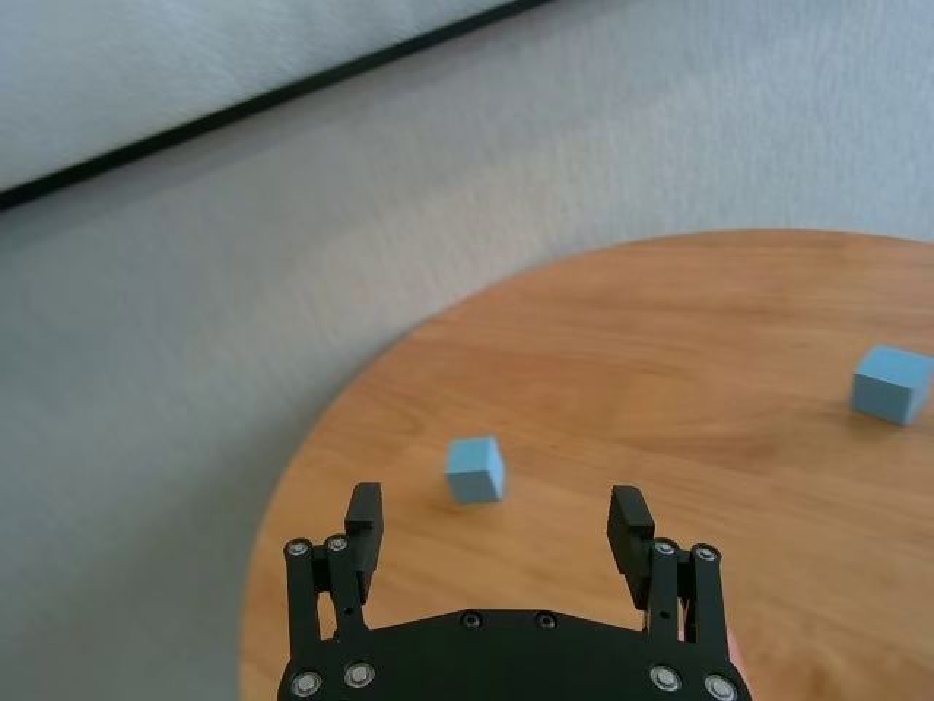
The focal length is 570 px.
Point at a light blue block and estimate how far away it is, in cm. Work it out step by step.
Position in the image: (475, 470)
Opposite edges: (475, 438), (475, 503)
Size in the image = 503 − 438 = 65 px
Real size ≈ 4.2 cm
Distance from the camera = focal length × real size / size in the image = 570 × 4.2 / 65 = 36.8 cm
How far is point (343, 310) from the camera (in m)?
0.55
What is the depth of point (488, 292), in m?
0.60
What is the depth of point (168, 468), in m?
0.54
